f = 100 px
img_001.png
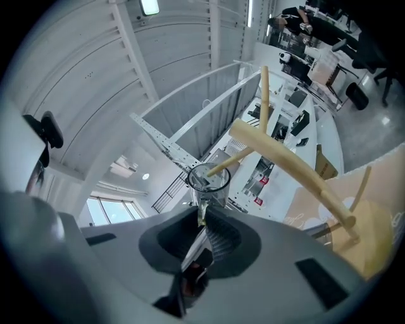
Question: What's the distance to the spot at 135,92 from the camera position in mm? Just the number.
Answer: 1198

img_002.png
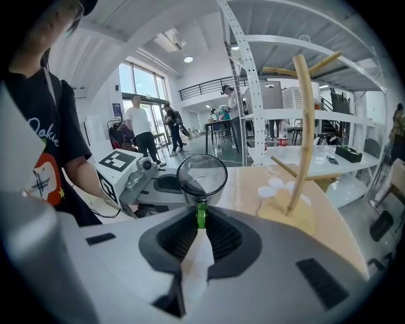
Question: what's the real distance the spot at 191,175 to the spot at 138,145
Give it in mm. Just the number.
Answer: 2000

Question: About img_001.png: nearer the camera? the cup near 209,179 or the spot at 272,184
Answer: cup near 209,179

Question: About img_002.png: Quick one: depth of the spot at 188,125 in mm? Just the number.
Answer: 5574

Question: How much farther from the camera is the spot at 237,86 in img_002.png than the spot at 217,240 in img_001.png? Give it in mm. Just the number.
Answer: 709

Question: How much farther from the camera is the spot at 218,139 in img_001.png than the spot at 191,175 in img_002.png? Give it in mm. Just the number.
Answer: 1071

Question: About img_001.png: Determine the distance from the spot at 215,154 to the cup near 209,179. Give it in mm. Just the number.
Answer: 685

